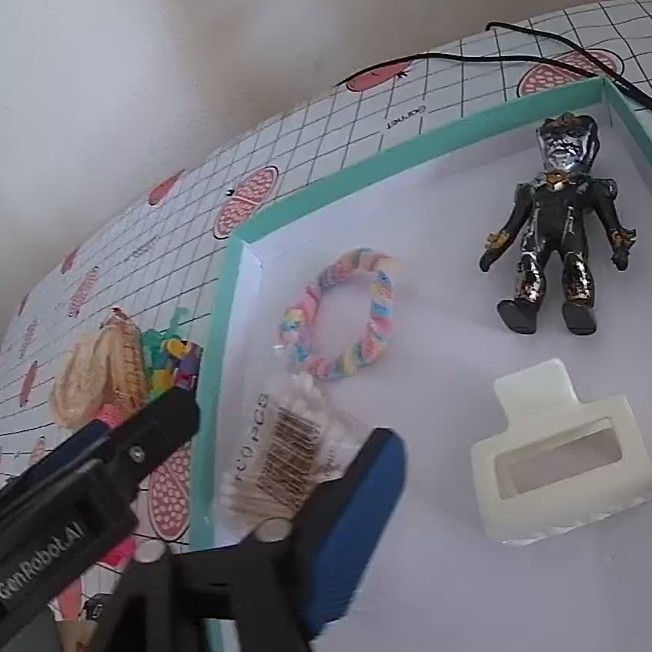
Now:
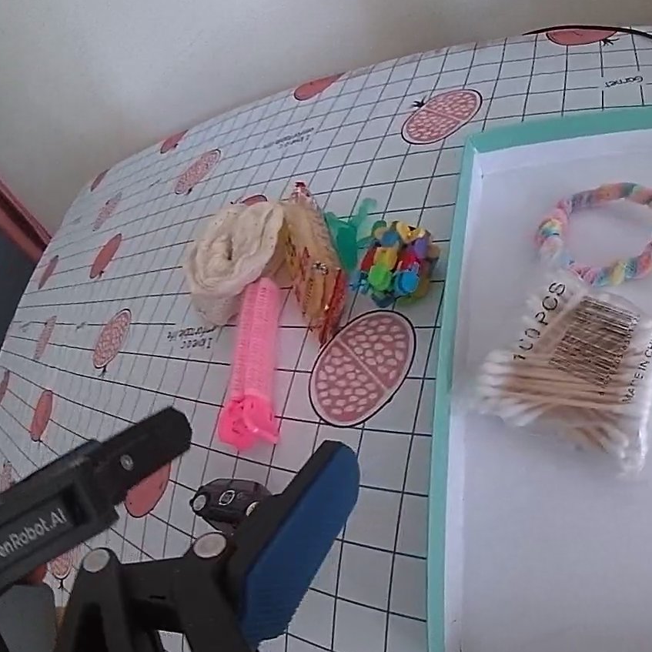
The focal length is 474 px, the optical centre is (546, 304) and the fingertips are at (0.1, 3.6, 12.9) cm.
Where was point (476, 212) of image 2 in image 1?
[247, 309]
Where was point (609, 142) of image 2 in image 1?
[370, 197]
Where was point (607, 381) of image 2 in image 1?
[296, 504]
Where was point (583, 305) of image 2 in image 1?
[280, 418]
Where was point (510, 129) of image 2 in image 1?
[278, 208]
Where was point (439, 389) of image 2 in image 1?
[195, 511]
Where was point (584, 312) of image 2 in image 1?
[281, 425]
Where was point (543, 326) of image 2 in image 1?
[254, 443]
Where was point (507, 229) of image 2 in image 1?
[269, 324]
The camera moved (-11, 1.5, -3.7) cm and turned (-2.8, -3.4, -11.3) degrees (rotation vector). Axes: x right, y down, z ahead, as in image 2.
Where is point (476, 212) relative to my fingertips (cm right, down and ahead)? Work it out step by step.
In image 1: (247, 309)
Lens distortion: too large to triangulate
Estimated depth ~ 27.4 cm
Right of the camera ~ -4.1 cm
Down from the camera ~ -5.5 cm
Offset = (right, down, depth) - fingertips = (-4.1, -5.5, 27.4) - (0.1, 3.6, 12.9) = (-4.2, -9.1, 14.5) cm
Would the fingertips close on that exact spot? no
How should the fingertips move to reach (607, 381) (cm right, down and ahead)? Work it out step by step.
In image 1: (296, 504)
Lens distortion: too large to triangulate
Estimated depth ~ 18.0 cm
Right of the camera = (x - centre x) * depth / focal length = (607 - 546) * 18.0 / 474 = 2.3 cm
Down from the camera = (y - centre y) * depth / focal length = (381 - 304) * 18.0 / 474 = 2.9 cm
Offset = (right, down, depth) - fingertips = (2.3, 2.9, 18.0) - (0.1, 3.6, 12.9) = (2.2, -0.7, 5.1) cm
Would the fingertips close on that exact spot? no
